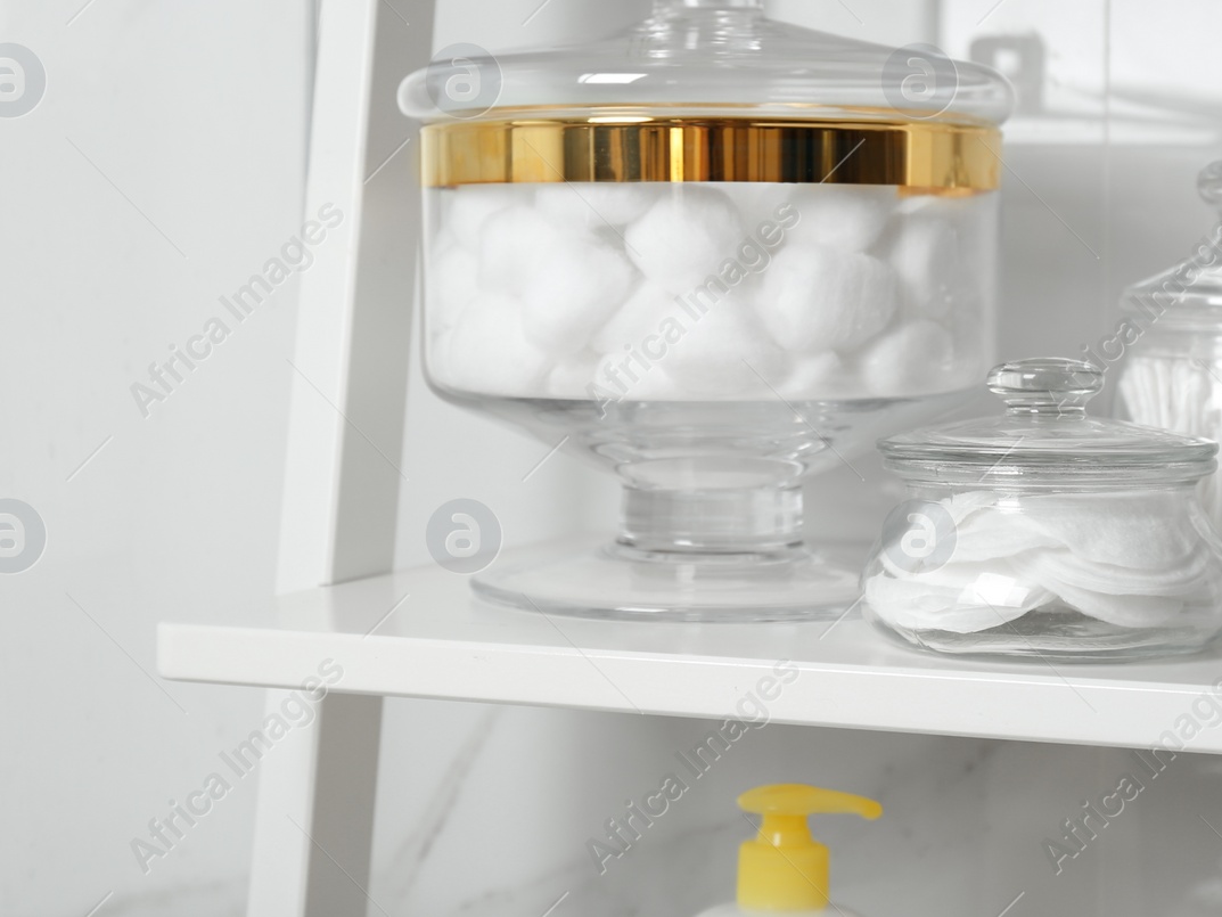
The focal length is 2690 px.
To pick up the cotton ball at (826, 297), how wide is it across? 0.037 m
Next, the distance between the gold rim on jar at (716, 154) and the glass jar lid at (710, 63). 0.034 m
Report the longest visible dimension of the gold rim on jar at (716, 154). 0.159 m
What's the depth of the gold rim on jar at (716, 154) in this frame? 0.728 m
